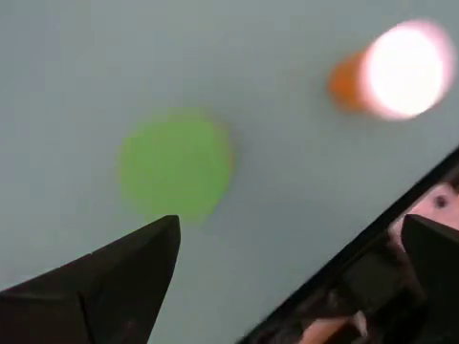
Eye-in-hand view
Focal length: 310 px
Query: Report the depth value at the orange bottle located at (398, 70).
Result: About 154 mm
Query: Would the hand remain short of the green-capped bottle located at (175, 164) following a 200 mm forward move along its axis?
Result: No
Query: Left or right: where is the green-capped bottle located at (175, 164) relative to the jaws?
Result: Left
Query: What horizontal-and-vertical displacement aligns the gripper with the orange bottle located at (398, 70)?
Result: Right by 58 mm, up by 50 mm
